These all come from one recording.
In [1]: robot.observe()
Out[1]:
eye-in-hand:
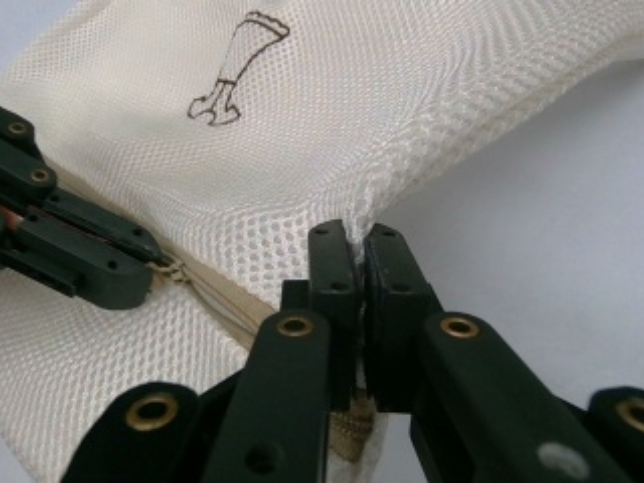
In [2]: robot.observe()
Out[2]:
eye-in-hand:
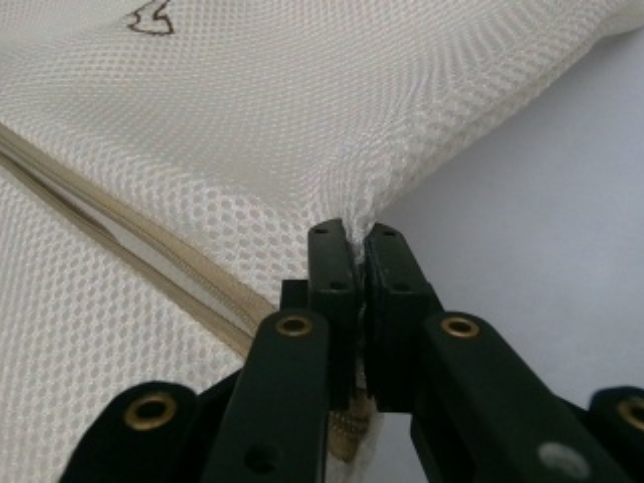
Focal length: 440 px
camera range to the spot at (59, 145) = 6.3 inches
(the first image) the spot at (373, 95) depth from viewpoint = 8.0 inches
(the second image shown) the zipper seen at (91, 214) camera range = 5.6 inches
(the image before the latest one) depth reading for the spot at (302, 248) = 4.8 inches
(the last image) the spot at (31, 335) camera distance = 4.9 inches
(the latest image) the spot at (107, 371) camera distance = 4.2 inches
